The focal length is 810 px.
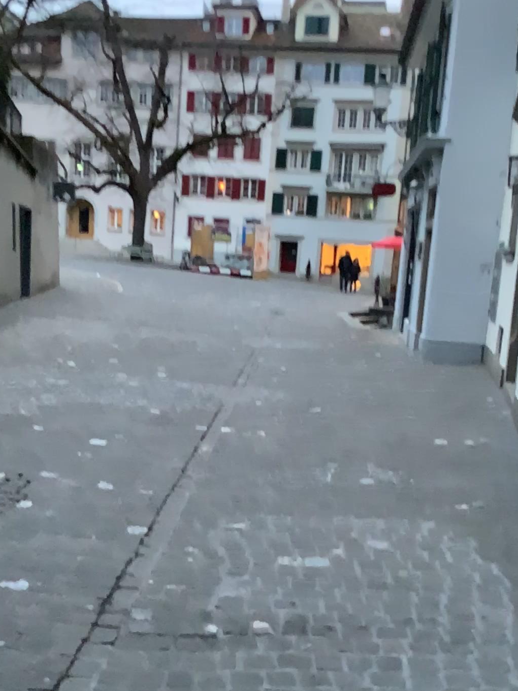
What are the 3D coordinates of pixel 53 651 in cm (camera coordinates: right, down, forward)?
(-65, 96, 252)

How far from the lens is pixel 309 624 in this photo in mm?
2751

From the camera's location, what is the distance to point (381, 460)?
4.73 m

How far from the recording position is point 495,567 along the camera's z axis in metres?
3.27

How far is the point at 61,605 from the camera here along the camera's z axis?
284 centimetres

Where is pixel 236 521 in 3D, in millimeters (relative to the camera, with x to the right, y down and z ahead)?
(-105, 830, 3778)

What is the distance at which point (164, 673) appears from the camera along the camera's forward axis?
2.41 meters

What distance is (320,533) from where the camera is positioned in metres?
3.65

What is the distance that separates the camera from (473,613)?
284 centimetres

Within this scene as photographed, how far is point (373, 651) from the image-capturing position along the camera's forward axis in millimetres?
2560

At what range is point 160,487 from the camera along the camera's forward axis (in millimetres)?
4228
